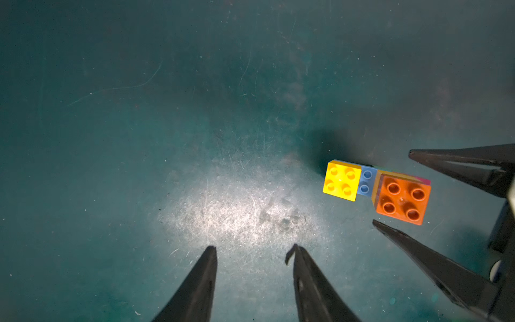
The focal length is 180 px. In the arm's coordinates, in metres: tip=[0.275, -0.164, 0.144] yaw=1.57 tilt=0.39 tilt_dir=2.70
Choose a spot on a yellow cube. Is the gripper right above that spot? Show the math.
Yellow cube: pixel (344, 173)
Where the gripper would land: (237, 187)
Offset right in the picture ≈ 0.106 m
Offset up in the picture ≈ 0.023 m
Picture right, in the arm's axes = (cos(yaw), sin(yaw)) = (cos(1.57), sin(1.57)) = (0.001, 1.000)
Picture up, in the arm's axes = (-sin(yaw), cos(yaw)) = (-1.000, 0.001)
Move = offset right × picture right + offset up × picture up = 0.106 × (0.001, 1.000) + 0.023 × (-1.000, 0.001) = (-0.023, 0.106) m
Goal = tip + move = (0.275, -0.164) + (-0.023, 0.106) = (0.252, -0.058) m
Length of the move = √((-0.023)² + 0.106²) = 0.108 m
Lined up (within 0.02 m)? 0.108 ≥ 0.02, so no
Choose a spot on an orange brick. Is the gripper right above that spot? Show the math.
Orange brick: pixel (403, 195)
Where the gripper would land: (237, 187)
Offset right in the picture ≈ 0.133 m
Offset up in the picture ≈ 0.013 m (as if seen from straight overhead; perspective puts the point's pixel below the landing spot)
Picture right, in the arm's axes = (cos(yaw), sin(yaw)) = (cos(1.57), sin(1.57)) = (0.001, 1.000)
Picture up, in the arm's axes = (-sin(yaw), cos(yaw)) = (-1.000, 0.001)
Move = offset right × picture right + offset up × picture up = 0.133 × (0.001, 1.000) + 0.013 × (-1.000, 0.001) = (-0.013, 0.133) m
Goal = tip + move = (0.275, -0.164) + (-0.013, 0.133) = (0.262, -0.031) m
Length of the move = √((-0.013)² + 0.133²) = 0.134 m
Lined up (within 0.02 m)? 0.134 ≥ 0.02, so no
